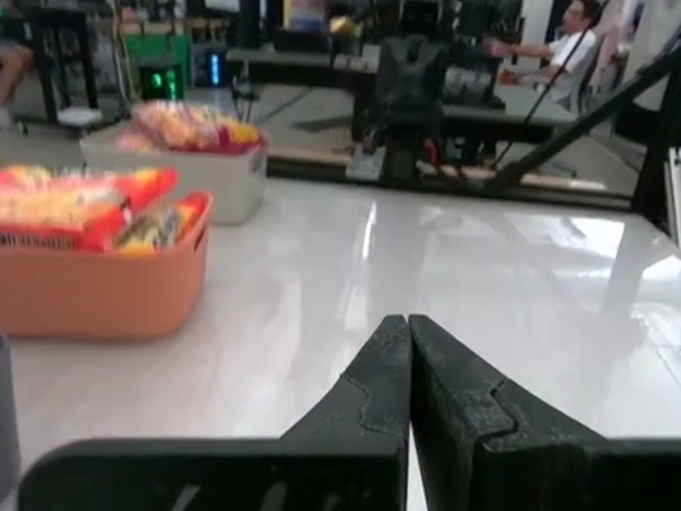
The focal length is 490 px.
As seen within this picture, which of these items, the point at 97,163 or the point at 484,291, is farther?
the point at 97,163

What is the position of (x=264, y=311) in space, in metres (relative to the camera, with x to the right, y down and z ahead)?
(-0.064, 0.048, 0.423)

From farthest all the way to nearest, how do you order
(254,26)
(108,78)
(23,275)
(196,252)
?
(108,78) → (254,26) → (196,252) → (23,275)

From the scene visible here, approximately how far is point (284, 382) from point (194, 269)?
119 mm

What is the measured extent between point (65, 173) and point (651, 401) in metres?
0.47

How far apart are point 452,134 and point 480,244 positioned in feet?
1.85

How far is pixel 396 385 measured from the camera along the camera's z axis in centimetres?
7.1

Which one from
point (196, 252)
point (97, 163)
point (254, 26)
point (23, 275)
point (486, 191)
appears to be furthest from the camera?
point (254, 26)

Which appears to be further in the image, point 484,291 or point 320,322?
point 484,291

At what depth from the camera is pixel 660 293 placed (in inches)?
19.05

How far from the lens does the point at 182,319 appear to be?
1.294 feet

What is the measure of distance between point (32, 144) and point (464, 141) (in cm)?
376.2

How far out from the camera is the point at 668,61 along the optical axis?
61.0cm

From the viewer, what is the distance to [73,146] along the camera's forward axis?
3.79m

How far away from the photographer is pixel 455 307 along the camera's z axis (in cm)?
44.2

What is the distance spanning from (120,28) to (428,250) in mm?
4861

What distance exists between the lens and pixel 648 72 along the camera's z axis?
0.62m

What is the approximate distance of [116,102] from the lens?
464.7cm

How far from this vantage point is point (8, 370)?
0.25 meters

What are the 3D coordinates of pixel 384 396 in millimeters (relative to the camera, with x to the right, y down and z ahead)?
(6, 19, 67)

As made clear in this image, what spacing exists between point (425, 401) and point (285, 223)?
522mm

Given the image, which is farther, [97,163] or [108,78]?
[108,78]

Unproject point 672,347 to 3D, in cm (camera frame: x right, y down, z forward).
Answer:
(27.9, 7.8, 39.9)
